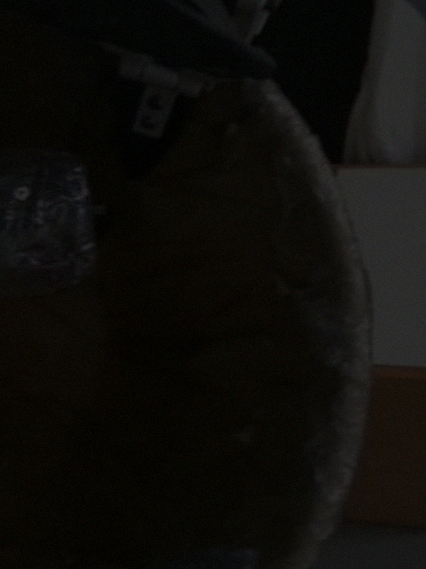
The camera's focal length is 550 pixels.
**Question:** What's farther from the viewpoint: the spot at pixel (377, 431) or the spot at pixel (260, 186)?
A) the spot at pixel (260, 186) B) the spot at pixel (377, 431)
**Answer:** B

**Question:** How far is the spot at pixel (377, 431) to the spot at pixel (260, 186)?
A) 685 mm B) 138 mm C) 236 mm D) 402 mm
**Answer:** D

